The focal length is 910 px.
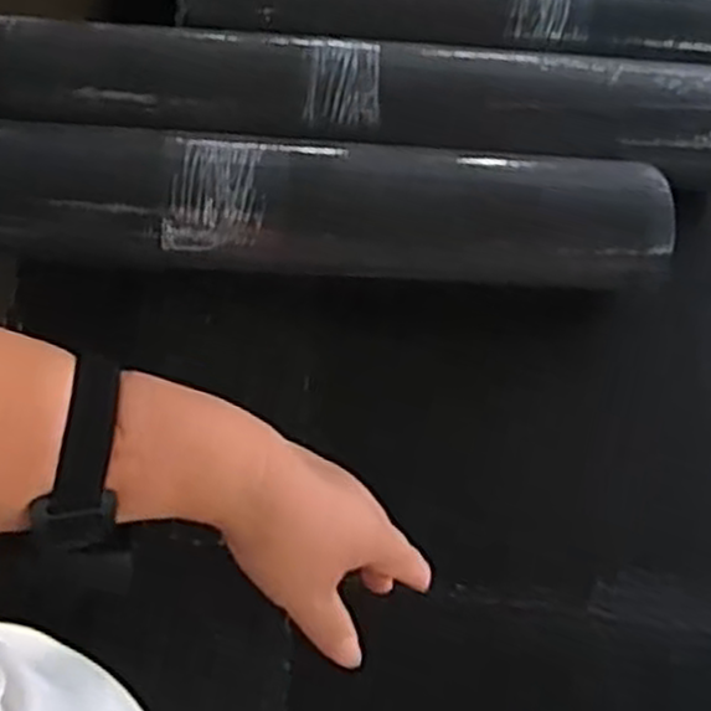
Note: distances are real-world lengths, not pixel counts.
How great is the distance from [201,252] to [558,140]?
28.8 centimetres

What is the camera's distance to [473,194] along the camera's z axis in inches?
24.10

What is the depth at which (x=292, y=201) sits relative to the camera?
0.590 metres

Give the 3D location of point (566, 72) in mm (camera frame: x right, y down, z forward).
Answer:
(153, -208, 670)

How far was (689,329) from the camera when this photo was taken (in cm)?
69.5

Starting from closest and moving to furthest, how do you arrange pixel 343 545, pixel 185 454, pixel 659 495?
pixel 185 454, pixel 343 545, pixel 659 495

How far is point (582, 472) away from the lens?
2.092ft

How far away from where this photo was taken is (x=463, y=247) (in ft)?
2.031

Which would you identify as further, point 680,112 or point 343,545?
point 680,112

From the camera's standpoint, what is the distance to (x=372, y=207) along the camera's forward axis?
601mm

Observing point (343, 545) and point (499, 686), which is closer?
point (343, 545)

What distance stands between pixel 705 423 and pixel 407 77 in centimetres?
30.8

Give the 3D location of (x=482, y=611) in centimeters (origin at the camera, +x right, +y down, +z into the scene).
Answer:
(7.1, 14.7, 59.1)

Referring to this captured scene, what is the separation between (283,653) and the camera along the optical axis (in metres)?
0.557

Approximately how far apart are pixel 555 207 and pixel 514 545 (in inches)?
8.55

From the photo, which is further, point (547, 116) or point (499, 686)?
point (547, 116)

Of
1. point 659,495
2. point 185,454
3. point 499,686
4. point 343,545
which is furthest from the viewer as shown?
point 659,495

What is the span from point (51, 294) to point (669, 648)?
17.48 inches

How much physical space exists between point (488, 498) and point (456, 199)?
0.630ft

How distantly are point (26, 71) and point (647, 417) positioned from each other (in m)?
0.480

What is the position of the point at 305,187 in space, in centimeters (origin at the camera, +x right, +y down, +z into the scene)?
(-3.3, -11.1, 59.1)

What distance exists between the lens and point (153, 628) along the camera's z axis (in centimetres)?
54.5

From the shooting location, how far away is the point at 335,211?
597 millimetres
